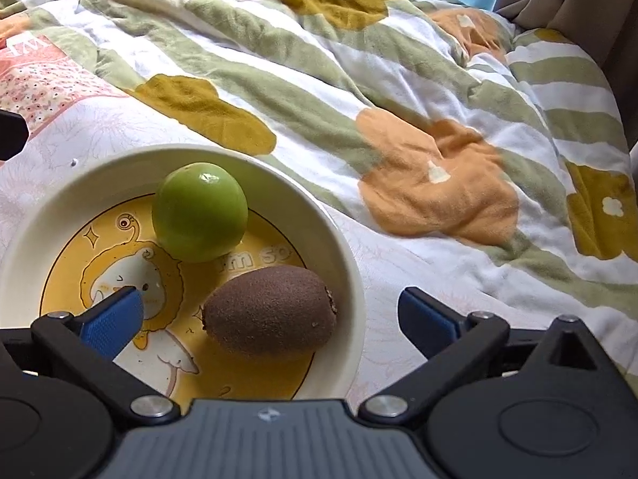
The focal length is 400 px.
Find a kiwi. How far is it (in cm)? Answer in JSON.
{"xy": [281, 310], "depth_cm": 18.4}
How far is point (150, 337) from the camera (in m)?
0.204
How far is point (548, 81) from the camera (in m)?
0.707
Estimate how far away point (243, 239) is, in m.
0.245
